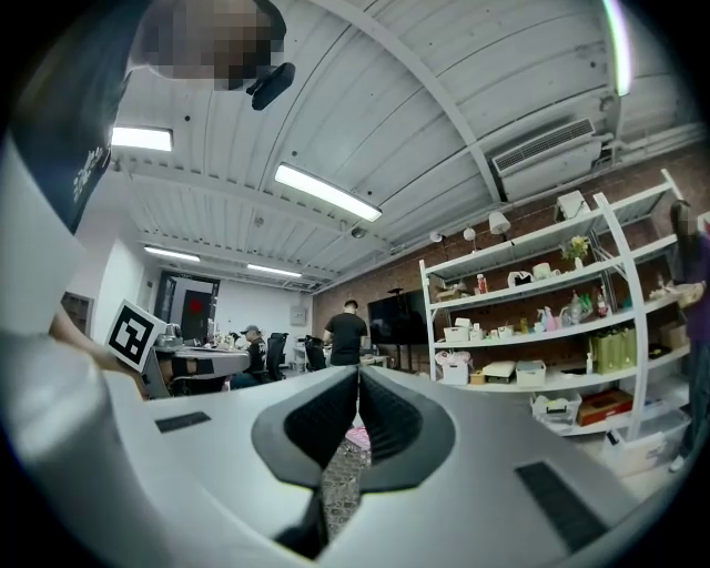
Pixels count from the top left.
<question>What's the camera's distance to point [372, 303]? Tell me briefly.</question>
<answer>Around 2.8m.</answer>
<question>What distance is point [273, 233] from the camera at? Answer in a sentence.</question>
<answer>It's roughly 2.7m from the lens.</answer>
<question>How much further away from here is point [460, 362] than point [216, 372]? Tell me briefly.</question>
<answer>by 1.2m</answer>
